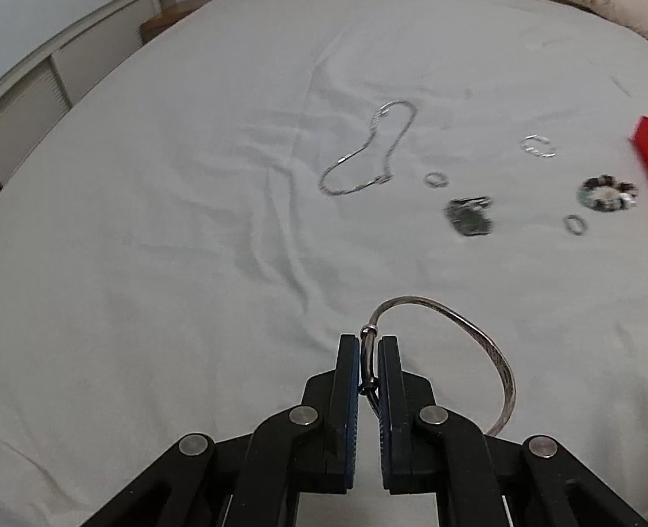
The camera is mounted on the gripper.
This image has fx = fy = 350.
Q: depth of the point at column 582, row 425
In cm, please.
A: 15.7 cm.
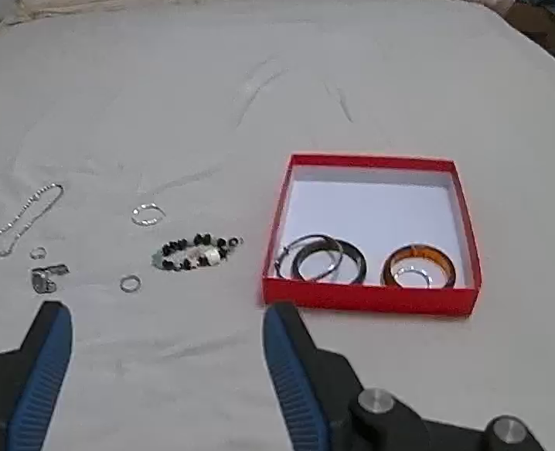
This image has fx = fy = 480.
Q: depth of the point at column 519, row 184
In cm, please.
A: 57.5 cm.
